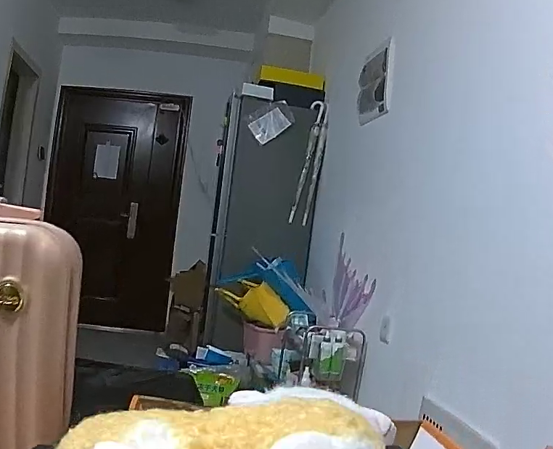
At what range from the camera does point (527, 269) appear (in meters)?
1.191

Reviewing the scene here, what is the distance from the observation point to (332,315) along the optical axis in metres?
2.531

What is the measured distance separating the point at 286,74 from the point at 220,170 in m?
0.731

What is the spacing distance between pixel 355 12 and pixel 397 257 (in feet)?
5.032

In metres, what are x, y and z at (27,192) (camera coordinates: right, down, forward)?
(-1.914, -0.301, 3.927)

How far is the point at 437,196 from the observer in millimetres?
1704

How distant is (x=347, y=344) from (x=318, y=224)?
3.479 feet

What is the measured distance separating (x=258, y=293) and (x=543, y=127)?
1.769 m

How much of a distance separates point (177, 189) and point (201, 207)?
0.261m

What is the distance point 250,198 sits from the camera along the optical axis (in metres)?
3.065

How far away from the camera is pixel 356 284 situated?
7.543 ft

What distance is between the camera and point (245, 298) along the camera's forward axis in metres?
2.720

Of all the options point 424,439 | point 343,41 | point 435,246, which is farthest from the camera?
point 343,41

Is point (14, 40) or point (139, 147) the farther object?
point (139, 147)

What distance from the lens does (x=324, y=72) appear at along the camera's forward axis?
3287mm

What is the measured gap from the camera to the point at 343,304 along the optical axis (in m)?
2.404

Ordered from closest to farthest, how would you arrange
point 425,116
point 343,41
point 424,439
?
1. point 424,439
2. point 425,116
3. point 343,41

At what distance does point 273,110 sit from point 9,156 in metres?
2.043

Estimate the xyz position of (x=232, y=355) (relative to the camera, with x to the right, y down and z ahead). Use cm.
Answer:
(-23.1, 69.2, 282.4)

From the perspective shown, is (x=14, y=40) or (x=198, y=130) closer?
(x=14, y=40)

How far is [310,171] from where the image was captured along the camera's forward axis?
3.131 m

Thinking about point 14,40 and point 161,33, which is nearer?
point 14,40

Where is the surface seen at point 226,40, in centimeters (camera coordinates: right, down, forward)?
(-40.0, -159.7, 450.2)
